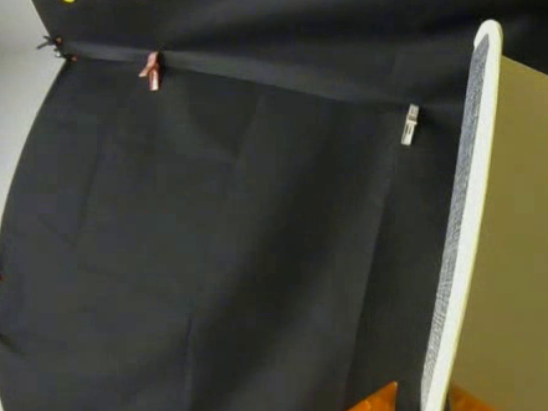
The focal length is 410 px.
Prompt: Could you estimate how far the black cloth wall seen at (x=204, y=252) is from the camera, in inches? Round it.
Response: about 36 in

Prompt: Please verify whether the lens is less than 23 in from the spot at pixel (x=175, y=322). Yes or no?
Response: no

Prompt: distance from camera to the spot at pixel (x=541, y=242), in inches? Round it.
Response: about 6 in

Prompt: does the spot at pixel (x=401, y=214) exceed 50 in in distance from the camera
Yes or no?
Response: no

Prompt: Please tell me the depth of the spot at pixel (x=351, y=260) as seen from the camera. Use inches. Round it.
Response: about 35 in

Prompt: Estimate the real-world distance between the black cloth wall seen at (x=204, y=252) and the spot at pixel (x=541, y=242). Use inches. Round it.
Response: about 33 in

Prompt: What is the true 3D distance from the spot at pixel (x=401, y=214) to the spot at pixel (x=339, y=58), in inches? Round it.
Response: about 18 in

